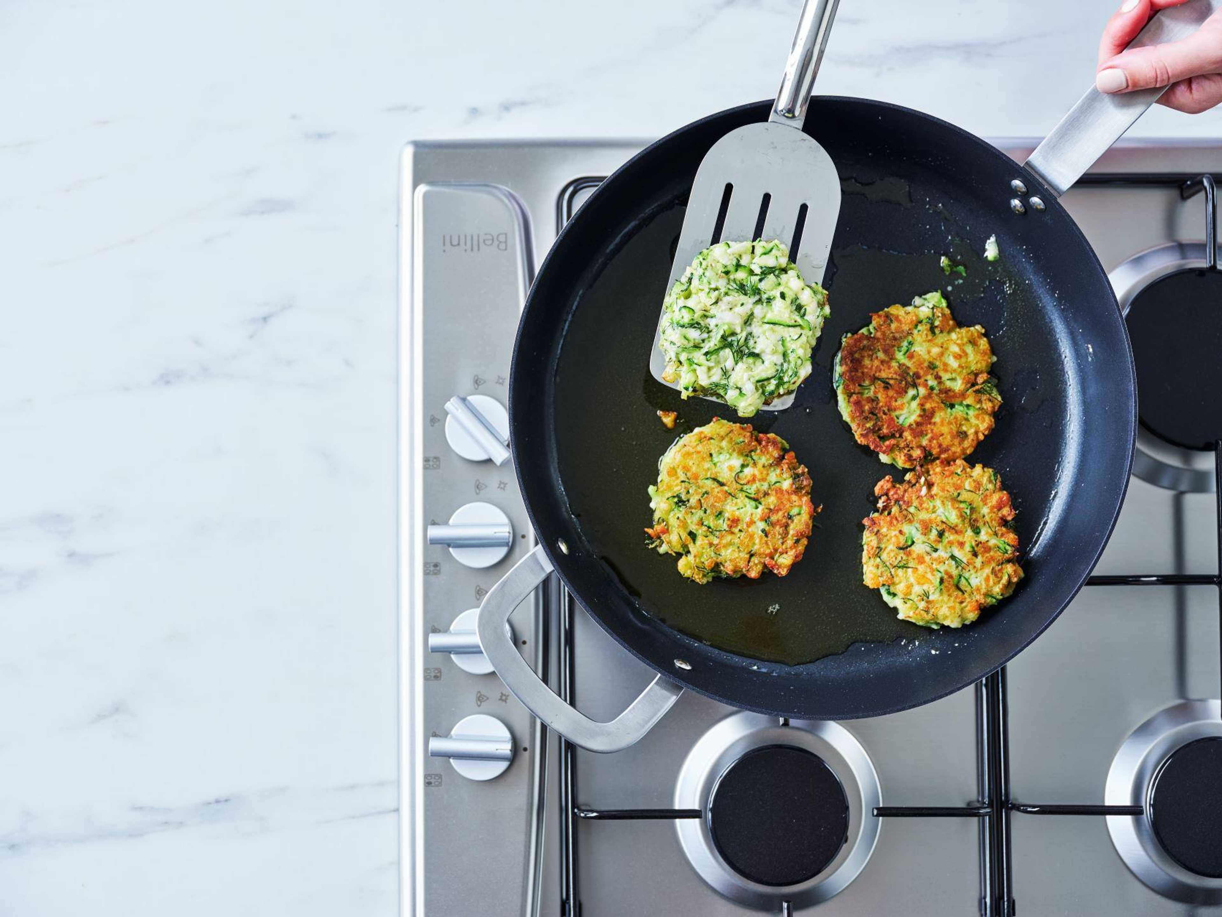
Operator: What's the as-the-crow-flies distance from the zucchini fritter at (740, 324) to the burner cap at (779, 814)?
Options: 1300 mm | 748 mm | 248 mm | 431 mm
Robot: 248 mm
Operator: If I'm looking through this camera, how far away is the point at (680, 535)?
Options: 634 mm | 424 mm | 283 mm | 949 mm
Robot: 634 mm
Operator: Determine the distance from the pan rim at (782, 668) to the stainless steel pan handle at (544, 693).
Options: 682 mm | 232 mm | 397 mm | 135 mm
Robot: 135 mm
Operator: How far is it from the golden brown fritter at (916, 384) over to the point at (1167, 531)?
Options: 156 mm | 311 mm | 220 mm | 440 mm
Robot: 156 mm
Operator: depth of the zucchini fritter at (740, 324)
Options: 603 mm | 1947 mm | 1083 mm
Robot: 603 mm
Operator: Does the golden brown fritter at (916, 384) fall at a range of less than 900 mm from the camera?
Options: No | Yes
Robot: Yes
